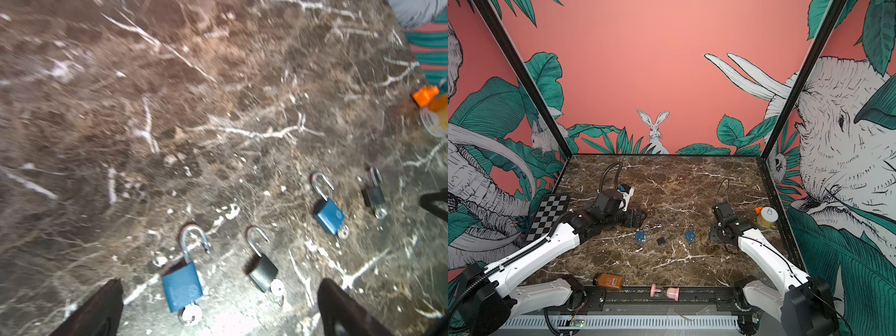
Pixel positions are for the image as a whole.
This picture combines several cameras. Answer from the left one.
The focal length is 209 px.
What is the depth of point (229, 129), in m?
0.297
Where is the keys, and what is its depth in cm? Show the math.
Position in the image: (192, 313)
Endpoints: (181, 320), (201, 309)
Size in pixels = √((201 - 181)² + (320 - 309)²) = 23 px
Real size ≈ 2.3 cm
Depth = focal length · real size / size in pixels = 209 · 2.3 / 23 = 20.9 cm
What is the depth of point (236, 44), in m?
0.338
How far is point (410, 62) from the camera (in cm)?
47.7
